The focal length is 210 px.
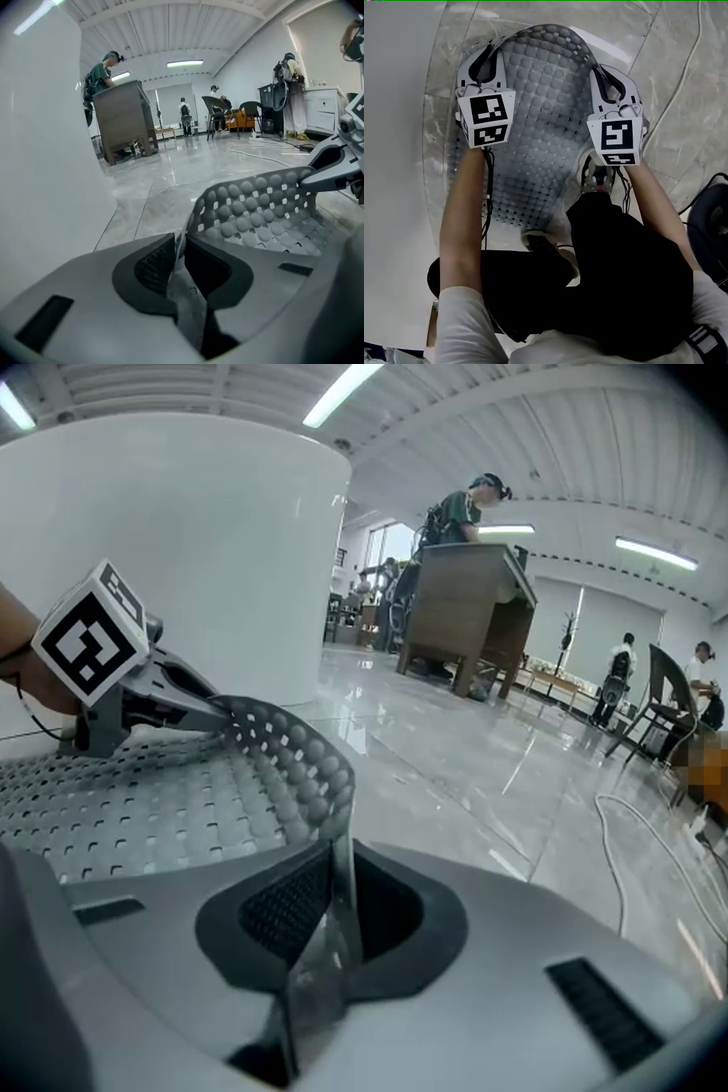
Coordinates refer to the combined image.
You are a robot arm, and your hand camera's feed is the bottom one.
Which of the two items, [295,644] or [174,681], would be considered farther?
[295,644]

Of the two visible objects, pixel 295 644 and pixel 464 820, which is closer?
pixel 464 820

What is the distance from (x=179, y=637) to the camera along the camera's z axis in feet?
0.886

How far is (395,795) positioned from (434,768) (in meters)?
0.113

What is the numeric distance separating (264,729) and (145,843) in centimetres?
16.3

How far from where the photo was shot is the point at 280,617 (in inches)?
14.57

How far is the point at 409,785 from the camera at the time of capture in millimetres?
289

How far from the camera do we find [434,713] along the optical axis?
25.97 inches

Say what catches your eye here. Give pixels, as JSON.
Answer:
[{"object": "mat", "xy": [134, 807]}]

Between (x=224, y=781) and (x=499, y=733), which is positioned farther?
(x=499, y=733)

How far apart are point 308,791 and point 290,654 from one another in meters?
0.340

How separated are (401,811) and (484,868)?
10.8cm

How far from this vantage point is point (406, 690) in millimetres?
873

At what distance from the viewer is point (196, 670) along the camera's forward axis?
31.1 cm

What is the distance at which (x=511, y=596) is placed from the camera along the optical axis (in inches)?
44.39

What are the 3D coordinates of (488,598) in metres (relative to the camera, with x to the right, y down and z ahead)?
(0.567, -0.577, 0.833)

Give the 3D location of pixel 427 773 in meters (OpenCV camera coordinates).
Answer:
(0.100, 0.070, 0.331)

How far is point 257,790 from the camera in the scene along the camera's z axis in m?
0.191
